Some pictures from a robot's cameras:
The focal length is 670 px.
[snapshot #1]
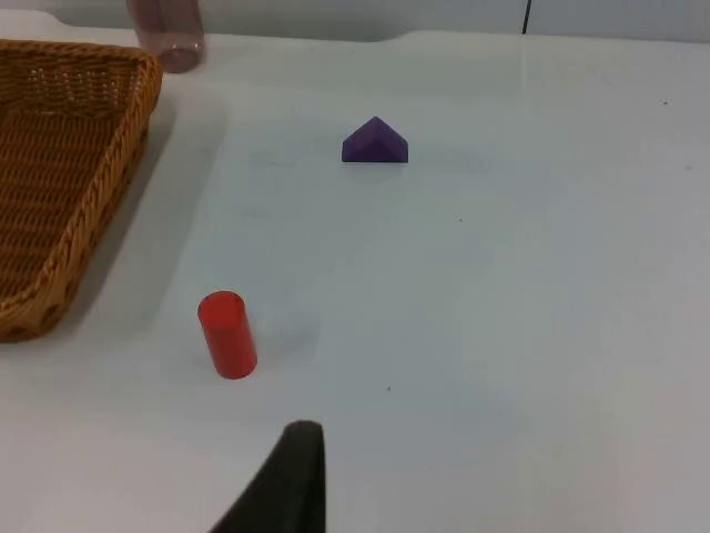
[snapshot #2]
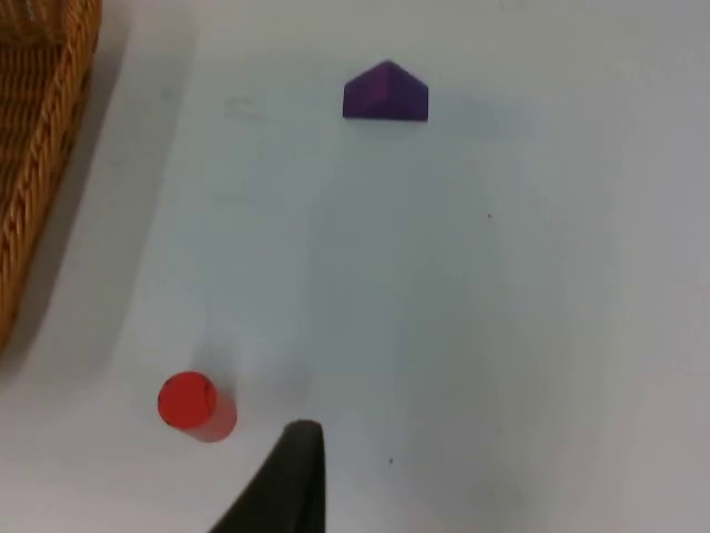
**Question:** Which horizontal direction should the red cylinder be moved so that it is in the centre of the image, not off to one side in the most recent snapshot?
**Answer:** Right.

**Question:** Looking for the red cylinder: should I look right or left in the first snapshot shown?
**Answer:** Left.

